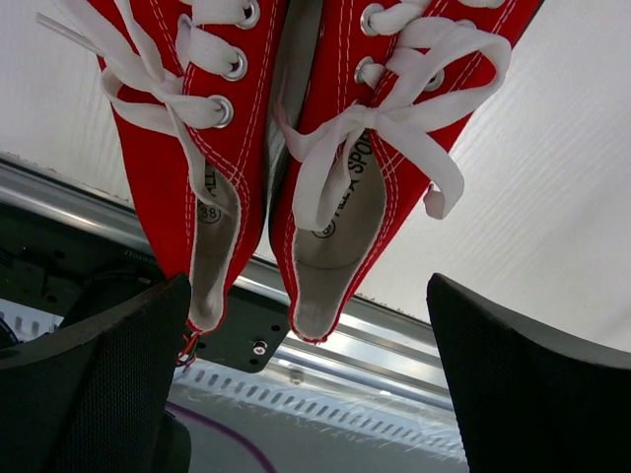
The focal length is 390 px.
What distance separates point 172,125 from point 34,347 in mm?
92

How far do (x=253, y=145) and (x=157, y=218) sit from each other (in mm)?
66

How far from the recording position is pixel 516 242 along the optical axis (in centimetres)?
23.9

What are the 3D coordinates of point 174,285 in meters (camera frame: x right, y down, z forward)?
(-0.050, 0.016, 0.135)

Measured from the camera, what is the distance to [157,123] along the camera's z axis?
0.145 m

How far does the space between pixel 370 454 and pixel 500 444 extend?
1.069 ft

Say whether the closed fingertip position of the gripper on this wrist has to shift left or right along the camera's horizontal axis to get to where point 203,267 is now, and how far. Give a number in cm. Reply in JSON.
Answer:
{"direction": "left", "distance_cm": 4.5}

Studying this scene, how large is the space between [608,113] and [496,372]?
17.3cm

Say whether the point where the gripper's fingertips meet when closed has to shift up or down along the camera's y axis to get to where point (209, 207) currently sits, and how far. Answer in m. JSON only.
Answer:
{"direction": "up", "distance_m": 0.031}

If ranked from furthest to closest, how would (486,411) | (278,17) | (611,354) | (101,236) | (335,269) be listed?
(101,236) > (335,269) > (278,17) > (486,411) > (611,354)

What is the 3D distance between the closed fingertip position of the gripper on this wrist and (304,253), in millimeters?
28

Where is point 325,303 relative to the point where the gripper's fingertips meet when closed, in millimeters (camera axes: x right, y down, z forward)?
(8, 11, 24)

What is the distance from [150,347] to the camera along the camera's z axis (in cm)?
11.3

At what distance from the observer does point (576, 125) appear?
0.197 meters

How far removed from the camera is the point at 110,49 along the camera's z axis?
113mm

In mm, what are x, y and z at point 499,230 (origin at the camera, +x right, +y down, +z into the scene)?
(111, -5, 233)

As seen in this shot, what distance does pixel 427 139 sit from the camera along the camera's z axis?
0.127 m

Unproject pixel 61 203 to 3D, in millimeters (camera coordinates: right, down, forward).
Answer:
(-147, -20, 221)

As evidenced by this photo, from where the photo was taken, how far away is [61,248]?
0.232m

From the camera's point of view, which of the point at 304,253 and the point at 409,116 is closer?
the point at 409,116

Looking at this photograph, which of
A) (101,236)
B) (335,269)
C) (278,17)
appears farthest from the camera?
(101,236)

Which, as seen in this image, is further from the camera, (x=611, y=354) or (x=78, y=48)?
(x=78, y=48)

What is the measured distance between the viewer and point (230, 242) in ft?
0.525

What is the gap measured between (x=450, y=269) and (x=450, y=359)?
13.1 centimetres

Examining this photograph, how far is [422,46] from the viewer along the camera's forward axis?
126mm

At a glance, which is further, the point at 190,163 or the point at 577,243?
the point at 577,243

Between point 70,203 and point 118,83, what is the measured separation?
116 millimetres
